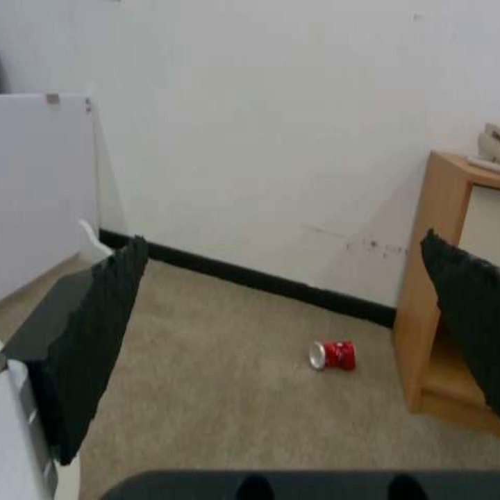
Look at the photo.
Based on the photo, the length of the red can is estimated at 12.1 centimeters.
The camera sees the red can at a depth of 88.6 centimeters.
